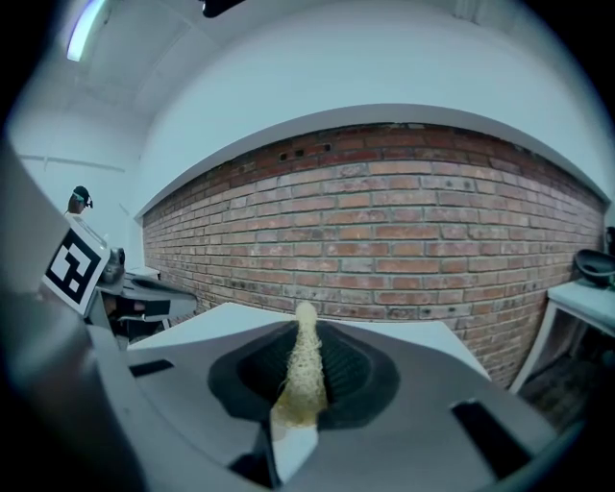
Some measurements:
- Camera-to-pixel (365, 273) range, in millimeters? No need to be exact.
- 491 mm
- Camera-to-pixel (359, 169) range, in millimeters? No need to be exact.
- 476 mm
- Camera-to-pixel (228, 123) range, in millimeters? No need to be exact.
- 492 mm
